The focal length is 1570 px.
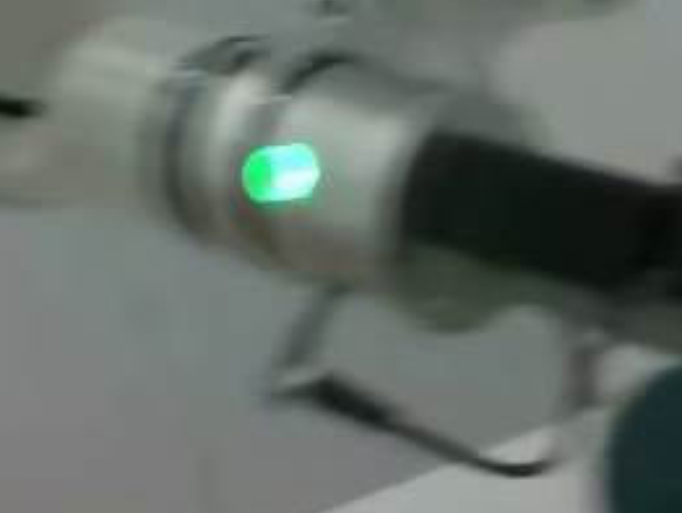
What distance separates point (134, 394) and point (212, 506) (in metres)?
0.123

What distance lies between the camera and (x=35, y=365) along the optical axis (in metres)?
1.368

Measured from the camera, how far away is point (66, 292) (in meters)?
1.368

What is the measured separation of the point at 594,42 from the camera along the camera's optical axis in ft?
3.512

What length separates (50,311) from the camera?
1367 mm

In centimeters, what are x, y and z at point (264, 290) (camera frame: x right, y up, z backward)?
(-6.8, -3.0, -139.5)

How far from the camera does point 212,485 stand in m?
1.406

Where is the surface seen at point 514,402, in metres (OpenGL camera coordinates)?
(0.158, -0.133, -1.446)

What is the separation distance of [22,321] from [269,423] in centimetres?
23.6

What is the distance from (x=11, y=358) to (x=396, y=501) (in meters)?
0.737

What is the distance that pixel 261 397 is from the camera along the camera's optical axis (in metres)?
1.406

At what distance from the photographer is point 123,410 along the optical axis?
1.385m

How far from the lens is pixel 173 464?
1.398 m

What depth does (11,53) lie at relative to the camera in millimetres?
449

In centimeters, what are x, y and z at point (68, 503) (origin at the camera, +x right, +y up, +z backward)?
(-23.7, -21.5, -138.3)
